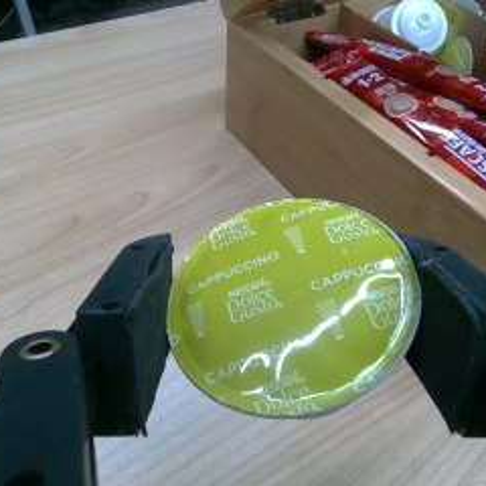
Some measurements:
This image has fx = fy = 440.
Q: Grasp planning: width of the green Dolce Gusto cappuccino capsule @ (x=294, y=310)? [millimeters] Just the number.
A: 45
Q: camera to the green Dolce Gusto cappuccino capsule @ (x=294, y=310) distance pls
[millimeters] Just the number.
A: 76
